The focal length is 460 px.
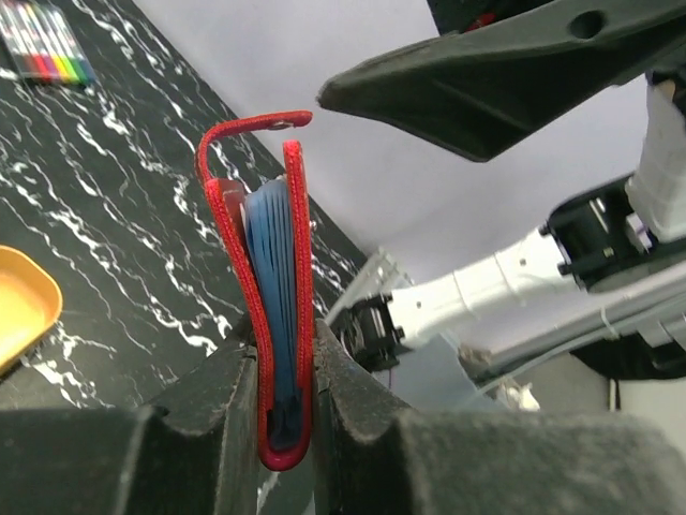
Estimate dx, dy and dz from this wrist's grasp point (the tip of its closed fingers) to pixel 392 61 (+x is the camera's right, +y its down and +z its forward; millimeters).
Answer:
(34, -82, 4)

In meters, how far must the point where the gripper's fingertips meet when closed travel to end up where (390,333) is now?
0.42

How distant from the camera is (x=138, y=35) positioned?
762 mm

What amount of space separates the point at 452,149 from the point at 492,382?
779mm

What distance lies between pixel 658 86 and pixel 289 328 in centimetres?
32.2

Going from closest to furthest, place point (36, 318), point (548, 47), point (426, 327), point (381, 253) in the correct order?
point (548, 47) < point (36, 318) < point (426, 327) < point (381, 253)

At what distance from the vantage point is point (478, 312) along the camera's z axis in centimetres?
53.6

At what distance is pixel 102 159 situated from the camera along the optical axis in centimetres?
58.5

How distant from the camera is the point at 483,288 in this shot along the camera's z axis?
0.52 m

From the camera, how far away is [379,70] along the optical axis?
0.15 m

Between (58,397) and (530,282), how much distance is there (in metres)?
0.48

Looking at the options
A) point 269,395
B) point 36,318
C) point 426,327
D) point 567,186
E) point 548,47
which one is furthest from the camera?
point 567,186

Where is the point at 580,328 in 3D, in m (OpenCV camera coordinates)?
(0.374, 0.113, 0.772)

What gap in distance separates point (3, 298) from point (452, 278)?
47.3 cm

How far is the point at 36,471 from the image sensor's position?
2.8cm

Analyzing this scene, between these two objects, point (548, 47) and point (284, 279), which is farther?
point (548, 47)

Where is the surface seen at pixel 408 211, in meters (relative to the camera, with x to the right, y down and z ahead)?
(0.113, -0.080, 0.829)

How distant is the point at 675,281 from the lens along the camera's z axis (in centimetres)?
70.0

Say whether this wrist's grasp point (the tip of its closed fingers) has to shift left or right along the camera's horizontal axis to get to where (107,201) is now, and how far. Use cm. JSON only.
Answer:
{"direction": "left", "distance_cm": 27.9}

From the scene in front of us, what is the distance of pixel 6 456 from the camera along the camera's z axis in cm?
2.8

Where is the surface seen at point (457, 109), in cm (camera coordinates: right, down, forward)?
(4.1, -5.4, 17.4)

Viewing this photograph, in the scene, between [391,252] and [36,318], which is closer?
[36,318]

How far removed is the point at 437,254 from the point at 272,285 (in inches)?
30.22

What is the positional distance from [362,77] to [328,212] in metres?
0.70

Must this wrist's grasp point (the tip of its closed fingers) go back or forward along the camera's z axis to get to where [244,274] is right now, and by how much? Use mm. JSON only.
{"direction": "back", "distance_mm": 41}

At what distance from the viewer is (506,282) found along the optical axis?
0.51 metres

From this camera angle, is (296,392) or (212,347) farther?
(212,347)
